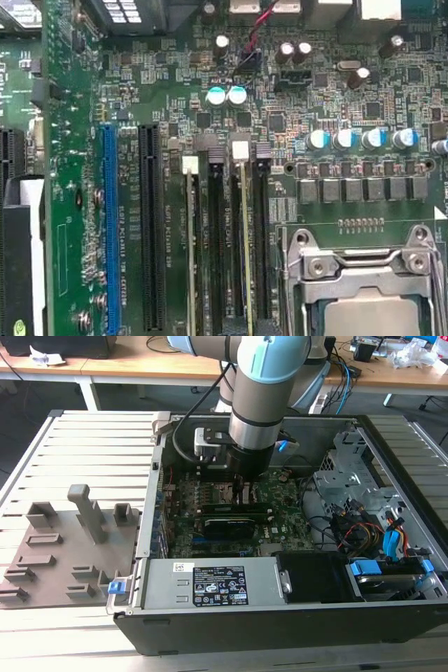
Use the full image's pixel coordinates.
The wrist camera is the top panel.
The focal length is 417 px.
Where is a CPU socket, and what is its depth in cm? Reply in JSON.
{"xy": [373, 330], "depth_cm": 18.4}
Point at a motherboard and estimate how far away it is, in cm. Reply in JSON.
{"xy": [309, 99], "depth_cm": 19.3}
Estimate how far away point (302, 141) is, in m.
0.19
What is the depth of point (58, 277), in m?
0.12
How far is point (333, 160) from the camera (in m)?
0.19
